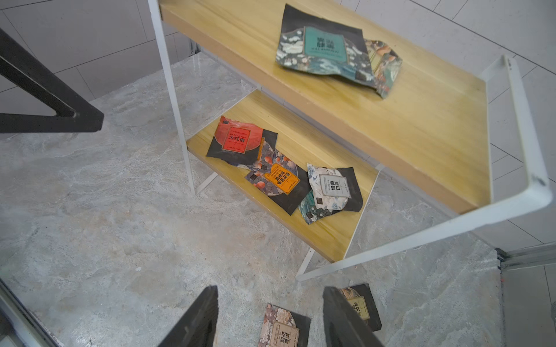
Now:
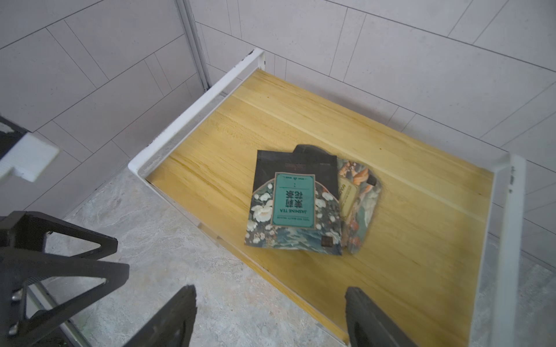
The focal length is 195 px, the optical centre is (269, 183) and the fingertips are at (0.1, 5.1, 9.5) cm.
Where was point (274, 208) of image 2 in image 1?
[305, 46]
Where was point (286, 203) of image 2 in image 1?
[318, 44]
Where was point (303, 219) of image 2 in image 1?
[336, 56]
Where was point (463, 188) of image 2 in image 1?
[464, 83]
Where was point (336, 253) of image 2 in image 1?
[371, 86]
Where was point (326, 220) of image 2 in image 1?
[358, 63]
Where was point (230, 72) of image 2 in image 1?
out of view
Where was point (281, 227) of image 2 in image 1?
[314, 57]
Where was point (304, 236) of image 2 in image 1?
[338, 68]
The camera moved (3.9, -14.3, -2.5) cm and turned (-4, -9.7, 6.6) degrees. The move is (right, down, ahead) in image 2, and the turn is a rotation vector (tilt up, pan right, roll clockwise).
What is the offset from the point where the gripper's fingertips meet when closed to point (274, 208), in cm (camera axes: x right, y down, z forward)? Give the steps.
In image 1: (305, 46)
Lens distortion: small
With the camera's turn undone = (305, 46) rotated by (4, 9.7, -6.6) degrees = (325, 13)
Parallax in y = 13 - 208 = -195 px
Pixels from centre = 13 - 183 = -170 px
Depth = (focal length * move down - pixels from centre * move ahead) / parallax = (195 * (-14.3) - (-170) * (-2.5)) / (-195) = (-2788.5 - 425) / (-195) = -3213.5 / (-195) = 16.5 cm
Right of the camera = (x - centre x) * depth / focal length = (274 - 269) * 16.5 / 195 = 0.4 cm
Down from the camera = (y - centre y) * depth / focal length = (208 - 183) * 16.5 / 195 = 2.1 cm
From the fingertips = (right, down, depth) - fingertips = (0.4, 2.1, 16.5) - (0.1, 5.1, 9.5) = (0.3, -3.0, 7.0) cm
Between the fingers? no
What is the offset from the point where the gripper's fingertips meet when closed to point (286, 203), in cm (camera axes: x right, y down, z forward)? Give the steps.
In image 1: (318, 44)
Lens distortion: small
With the camera's turn undone = (318, 44) rotated by (4, 9.7, -6.6) degrees = (339, 6)
Parallax in y = 6 - 203 = -197 px
Pixels from centre = 6 - 183 = -177 px
Depth = (focal length * move down - pixels from centre * move ahead) / parallax = (195 * (-14.3) - (-177) * (-2.5)) / (-197) = (-2788.5 - 442.5) / (-197) = -3231 / (-197) = 16.4 cm
Right of the camera = (x - centre x) * depth / focal length = (286 - 269) * 16.4 / 195 = 1.4 cm
Down from the camera = (y - centre y) * depth / focal length = (203 - 183) * 16.4 / 195 = 1.7 cm
From the fingertips = (right, down, depth) - fingertips = (1.4, 1.7, 16.4) - (0.1, 5.1, 9.5) = (1.3, -3.4, 6.9) cm
Between the fingers? no
